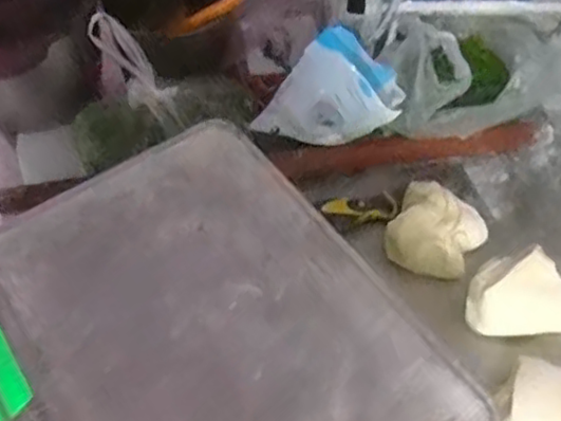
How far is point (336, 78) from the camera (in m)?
0.642
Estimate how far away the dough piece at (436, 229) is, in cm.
63.9
